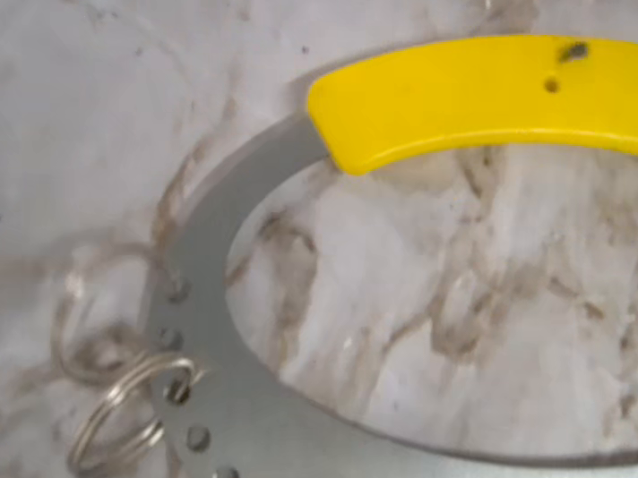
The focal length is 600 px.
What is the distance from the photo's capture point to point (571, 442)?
9.9 centimetres

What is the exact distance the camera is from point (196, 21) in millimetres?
121

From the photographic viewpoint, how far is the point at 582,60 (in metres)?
0.108

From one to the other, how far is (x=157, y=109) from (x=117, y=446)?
0.190ft

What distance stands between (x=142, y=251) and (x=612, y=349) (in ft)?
0.279

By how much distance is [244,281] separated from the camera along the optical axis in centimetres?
10.8

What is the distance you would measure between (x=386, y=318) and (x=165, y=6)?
0.232 ft

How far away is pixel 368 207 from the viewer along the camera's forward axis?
0.363 feet

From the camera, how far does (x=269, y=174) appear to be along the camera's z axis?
0.113m

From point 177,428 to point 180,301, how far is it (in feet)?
0.068

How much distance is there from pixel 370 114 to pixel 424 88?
10mm

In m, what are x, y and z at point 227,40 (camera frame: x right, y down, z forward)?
(-0.018, -0.035, 0.120)

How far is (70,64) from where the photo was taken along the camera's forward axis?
0.119 metres

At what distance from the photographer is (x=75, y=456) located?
101mm

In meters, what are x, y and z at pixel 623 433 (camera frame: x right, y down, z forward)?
(0.052, 0.032, 0.099)

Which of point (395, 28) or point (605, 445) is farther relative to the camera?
point (395, 28)

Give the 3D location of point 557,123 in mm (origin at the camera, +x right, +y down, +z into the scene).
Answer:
(41, -18, 106)

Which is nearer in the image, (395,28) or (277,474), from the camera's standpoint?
(277,474)

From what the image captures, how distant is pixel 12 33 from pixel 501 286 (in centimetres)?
10.3

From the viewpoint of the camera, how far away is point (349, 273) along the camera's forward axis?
10.8 centimetres
